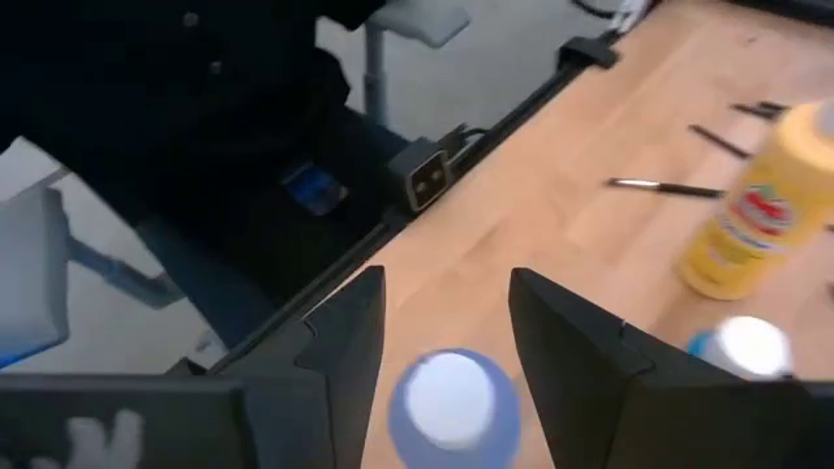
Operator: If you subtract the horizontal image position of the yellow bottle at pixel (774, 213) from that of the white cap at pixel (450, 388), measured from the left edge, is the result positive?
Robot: no
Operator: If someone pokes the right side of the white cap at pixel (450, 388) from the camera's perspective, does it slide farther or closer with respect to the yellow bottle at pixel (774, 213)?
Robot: farther
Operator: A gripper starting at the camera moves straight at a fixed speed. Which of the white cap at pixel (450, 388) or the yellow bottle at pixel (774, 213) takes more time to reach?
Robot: the yellow bottle
